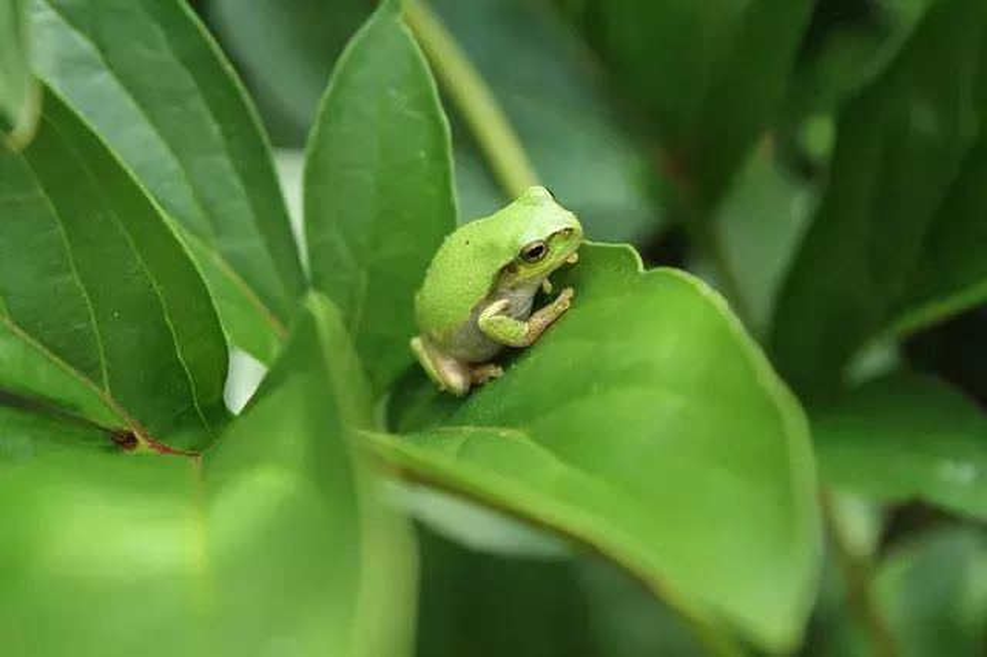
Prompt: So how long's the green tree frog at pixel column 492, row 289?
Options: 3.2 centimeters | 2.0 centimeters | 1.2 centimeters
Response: 3.2 centimeters

